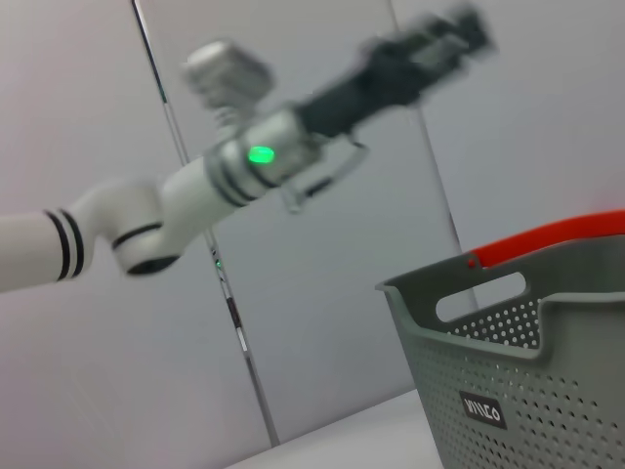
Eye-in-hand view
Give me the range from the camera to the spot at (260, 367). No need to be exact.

That's 84 cm.

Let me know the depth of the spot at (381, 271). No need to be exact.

The camera is 89 cm from the spot at (381, 271).

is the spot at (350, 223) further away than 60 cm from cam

yes

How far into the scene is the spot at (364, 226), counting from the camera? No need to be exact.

88 cm from the camera.

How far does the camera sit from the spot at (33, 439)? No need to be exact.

Roughly 77 cm from the viewpoint.

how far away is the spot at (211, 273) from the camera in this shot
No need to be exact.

83 cm or so.

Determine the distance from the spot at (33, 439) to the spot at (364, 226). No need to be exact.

Roughly 53 cm in a straight line.

